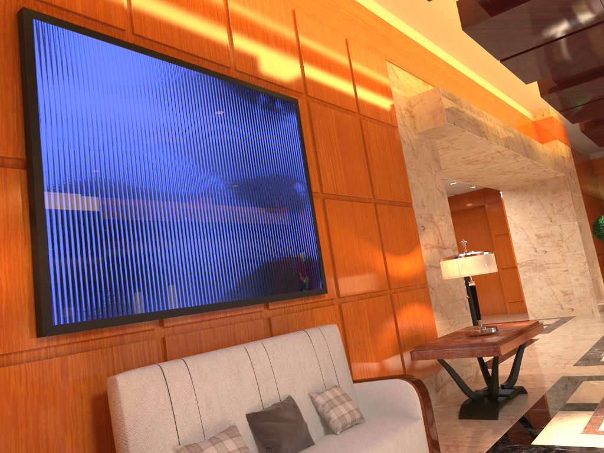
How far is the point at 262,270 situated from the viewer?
3.20 meters

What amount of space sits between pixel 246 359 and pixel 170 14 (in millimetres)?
2054

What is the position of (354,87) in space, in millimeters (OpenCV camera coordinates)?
(484, -1093, 4843)

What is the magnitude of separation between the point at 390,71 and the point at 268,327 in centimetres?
347

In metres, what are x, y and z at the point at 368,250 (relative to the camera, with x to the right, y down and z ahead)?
(0.56, 0.38, 4.36)

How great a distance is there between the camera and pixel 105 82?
2598 millimetres

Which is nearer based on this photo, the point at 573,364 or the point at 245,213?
the point at 245,213

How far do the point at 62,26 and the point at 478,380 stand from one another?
5.07 m

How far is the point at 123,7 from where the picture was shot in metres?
2.86

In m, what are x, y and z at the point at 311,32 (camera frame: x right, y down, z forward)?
(0.08, -1.46, 4.42)

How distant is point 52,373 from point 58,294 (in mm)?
320

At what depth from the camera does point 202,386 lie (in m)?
2.37

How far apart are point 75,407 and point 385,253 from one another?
2.95 meters

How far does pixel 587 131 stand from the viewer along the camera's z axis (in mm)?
9400

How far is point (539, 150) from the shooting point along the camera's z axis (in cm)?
906

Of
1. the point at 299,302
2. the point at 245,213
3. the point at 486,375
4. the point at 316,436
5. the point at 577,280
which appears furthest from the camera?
the point at 577,280

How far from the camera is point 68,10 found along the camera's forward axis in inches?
102

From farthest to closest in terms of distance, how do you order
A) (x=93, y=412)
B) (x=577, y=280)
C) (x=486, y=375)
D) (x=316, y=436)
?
(x=577, y=280)
(x=486, y=375)
(x=316, y=436)
(x=93, y=412)

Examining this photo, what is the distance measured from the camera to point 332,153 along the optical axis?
4.24 m

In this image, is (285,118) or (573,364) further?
(573,364)

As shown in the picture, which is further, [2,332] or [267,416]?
[267,416]

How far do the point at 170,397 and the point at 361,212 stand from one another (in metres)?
2.54

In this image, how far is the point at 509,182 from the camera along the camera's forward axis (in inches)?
407
